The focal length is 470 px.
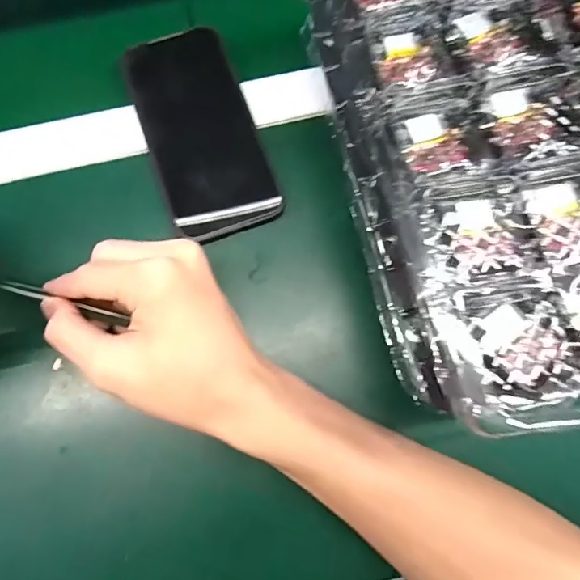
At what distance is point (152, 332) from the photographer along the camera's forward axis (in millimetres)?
229

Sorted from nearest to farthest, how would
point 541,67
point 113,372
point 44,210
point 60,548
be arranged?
point 113,372 < point 541,67 < point 60,548 < point 44,210

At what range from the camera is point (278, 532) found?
0.33 meters

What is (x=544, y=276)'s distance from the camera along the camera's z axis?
23.7 centimetres

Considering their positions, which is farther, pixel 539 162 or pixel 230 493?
pixel 230 493

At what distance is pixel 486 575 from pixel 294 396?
11.6cm

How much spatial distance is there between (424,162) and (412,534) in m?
0.19

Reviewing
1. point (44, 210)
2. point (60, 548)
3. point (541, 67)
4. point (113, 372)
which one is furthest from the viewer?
point (44, 210)

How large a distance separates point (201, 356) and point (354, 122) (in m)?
0.16

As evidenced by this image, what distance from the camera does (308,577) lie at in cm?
32.3

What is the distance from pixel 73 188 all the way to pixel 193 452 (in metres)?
0.21

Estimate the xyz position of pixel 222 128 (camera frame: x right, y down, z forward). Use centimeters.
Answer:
(-5.0, -11.7, 31.9)

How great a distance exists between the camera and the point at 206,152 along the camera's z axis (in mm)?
314

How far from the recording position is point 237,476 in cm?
33.7

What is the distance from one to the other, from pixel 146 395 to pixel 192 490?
125mm

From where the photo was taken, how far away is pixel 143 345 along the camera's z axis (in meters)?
0.23

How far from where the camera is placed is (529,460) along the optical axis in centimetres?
30.4

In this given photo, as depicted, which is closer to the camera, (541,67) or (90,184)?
(541,67)

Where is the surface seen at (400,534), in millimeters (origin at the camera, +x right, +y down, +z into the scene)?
(51, 119, 253)

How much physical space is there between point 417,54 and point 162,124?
0.553 feet

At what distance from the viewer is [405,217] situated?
239mm

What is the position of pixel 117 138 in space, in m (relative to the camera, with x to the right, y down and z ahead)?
(-0.138, -0.120, 0.343)
